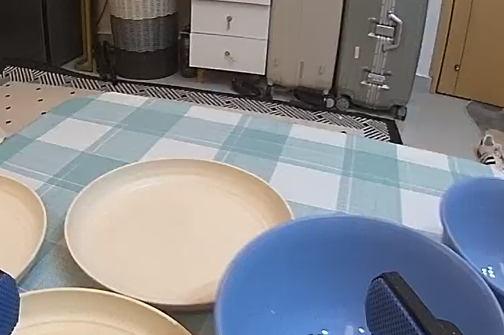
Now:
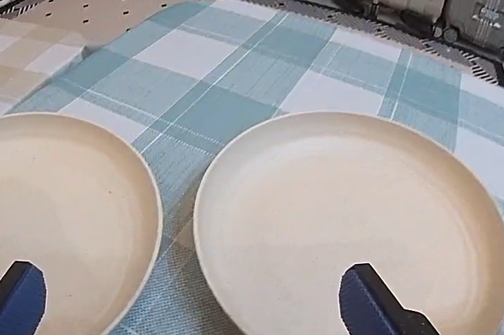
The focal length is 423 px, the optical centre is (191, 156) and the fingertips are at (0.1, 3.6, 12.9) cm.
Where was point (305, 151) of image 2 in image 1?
[146, 187]
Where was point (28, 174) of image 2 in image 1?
out of view
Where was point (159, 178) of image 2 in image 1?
[49, 211]
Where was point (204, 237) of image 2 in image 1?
[78, 250]
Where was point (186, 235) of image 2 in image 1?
[64, 248]
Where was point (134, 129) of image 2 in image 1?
[36, 184]
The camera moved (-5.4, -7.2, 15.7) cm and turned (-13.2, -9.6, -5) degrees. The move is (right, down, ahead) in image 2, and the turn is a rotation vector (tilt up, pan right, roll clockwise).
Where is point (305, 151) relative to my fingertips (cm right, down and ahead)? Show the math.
Match in image 1: (146, 187)
Lens distortion: small
Corrected for the turn = (146, 187) rotated by (13.2, 9.6, 5) degrees = (219, 88)
Parallax in x = 219 − 305 = -86 px
Pixels from centre = 219 − 191 = 28 px
Depth = (focal length × move right − pixels from centre × move ahead) ÷ parallax = (423 × (-5.4) − 28 × 15.7) ÷ (-86) = (-2284.2 − 439.6) ÷ (-86) = -2723.8 ÷ (-86) = 31.7 cm
Right of the camera ≈ 8.7 cm
Down from the camera ≈ -0.4 cm
Offset = (right, down, depth) − fingertips = (8.7, -0.4, 31.7) − (0.1, 3.6, 12.9) = (8.6, -4.0, 18.8) cm
Would the fingertips close on that exact spot? no
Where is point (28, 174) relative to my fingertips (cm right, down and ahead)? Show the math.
Match in image 1: out of view, so can't triangulate
Depth ≈ 30.1 cm
Right of the camera ≈ -12.2 cm
Down from the camera ≈ 1.4 cm
Offset = (right, down, depth) − fingertips = (-12.2, 1.4, 30.1) − (0.1, 3.6, 12.9) = (-12.3, -2.2, 17.2) cm
Would the fingertips close on that exact spot? no
